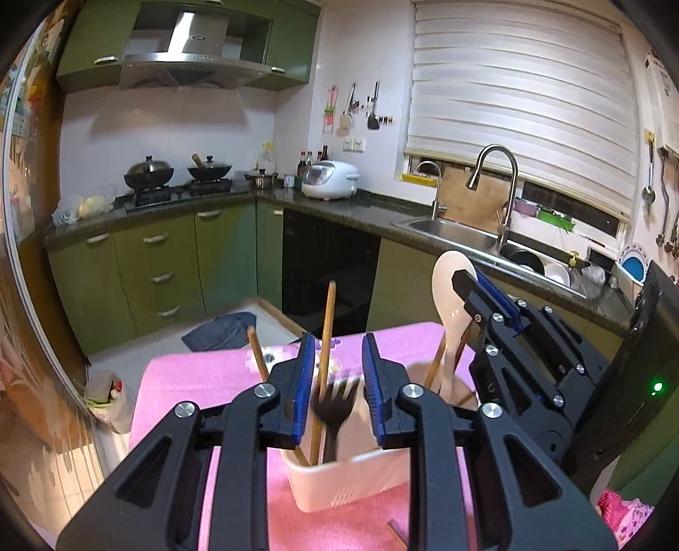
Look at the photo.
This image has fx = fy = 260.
hey which is further back, pixel [359, 103] or pixel [506, 268] Answer: pixel [359, 103]
Depth reading at pixel [284, 221]? Measure in feet. Number only. Answer: 4.5
Range to pixel [482, 205]? Measure in feet. Number only. Answer: 3.7
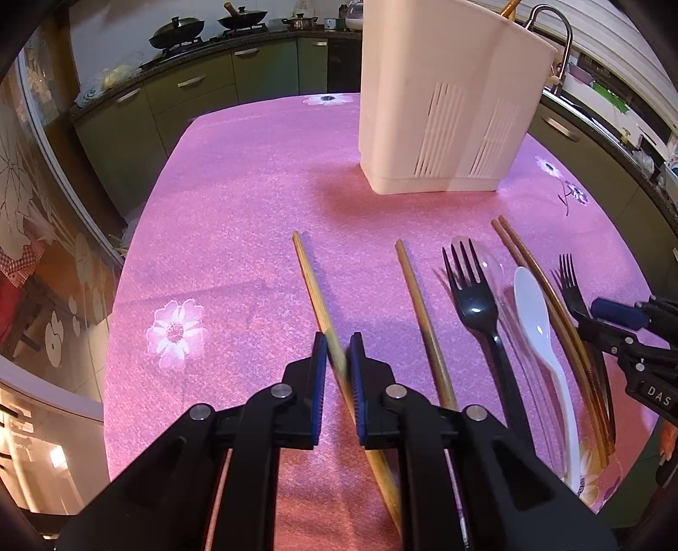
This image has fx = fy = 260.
hey which is further back, pixel [369, 427] or pixel [344, 95] Answer: pixel [344, 95]
Depth reading at pixel [483, 311]? Measure in feet. Number only. Answer: 0.4
Range to pixel [448, 444]? Measure in feet. Number only. Answer: 0.2
